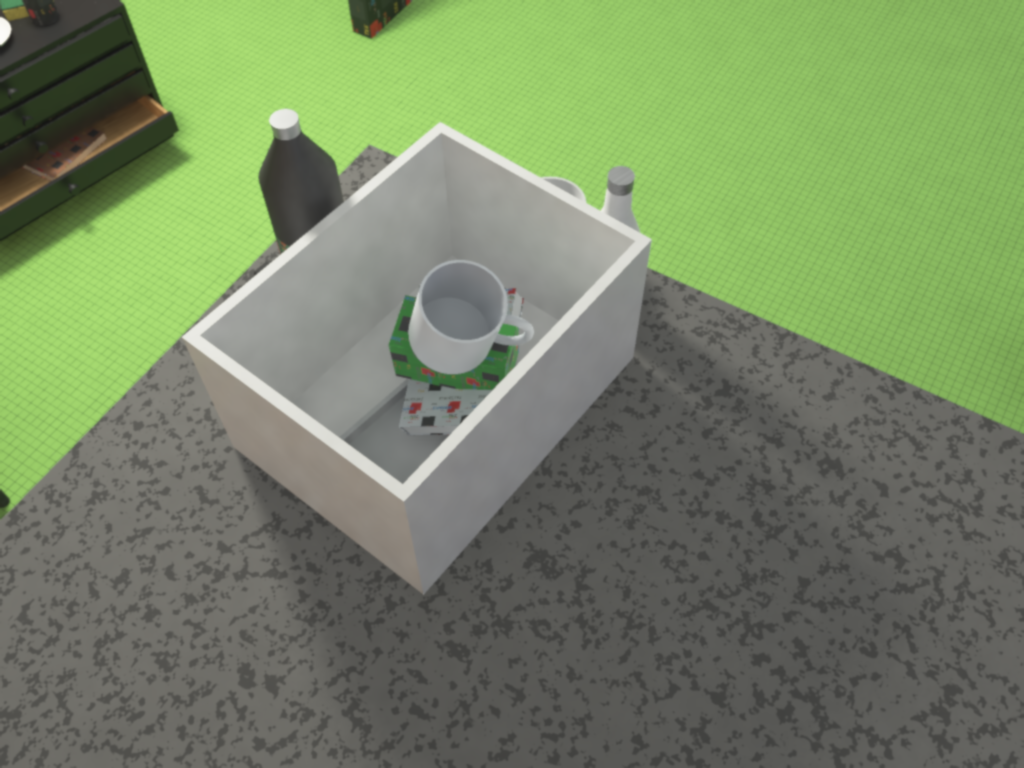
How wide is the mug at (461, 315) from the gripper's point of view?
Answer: 12 cm
